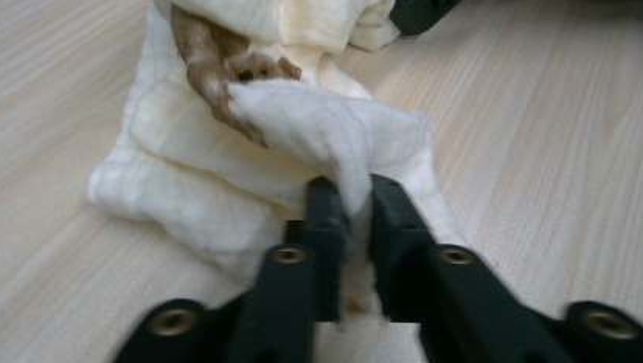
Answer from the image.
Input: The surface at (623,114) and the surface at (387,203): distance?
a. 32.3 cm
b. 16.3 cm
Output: b
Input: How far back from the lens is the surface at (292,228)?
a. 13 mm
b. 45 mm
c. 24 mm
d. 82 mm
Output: d
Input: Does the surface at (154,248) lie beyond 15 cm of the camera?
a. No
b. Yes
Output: a
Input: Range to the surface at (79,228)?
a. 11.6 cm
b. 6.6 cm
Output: a
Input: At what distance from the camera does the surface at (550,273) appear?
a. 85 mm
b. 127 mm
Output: b
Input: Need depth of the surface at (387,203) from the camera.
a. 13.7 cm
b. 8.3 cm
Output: b
